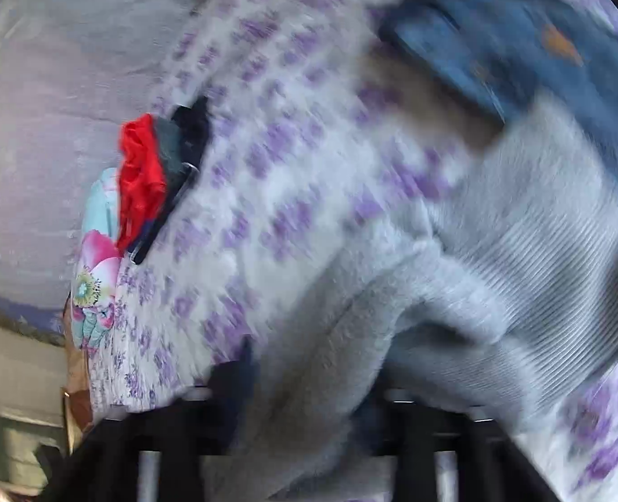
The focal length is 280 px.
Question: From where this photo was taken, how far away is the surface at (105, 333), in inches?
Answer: Around 21.9 inches

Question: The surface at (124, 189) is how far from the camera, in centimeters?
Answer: Around 33.3 centimeters

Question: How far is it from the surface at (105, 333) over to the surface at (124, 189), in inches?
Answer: Around 18.0 inches

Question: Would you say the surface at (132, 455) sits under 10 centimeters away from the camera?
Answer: Yes

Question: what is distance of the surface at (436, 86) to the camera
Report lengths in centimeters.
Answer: Around 14.0 centimeters

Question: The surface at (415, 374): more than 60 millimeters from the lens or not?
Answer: Yes

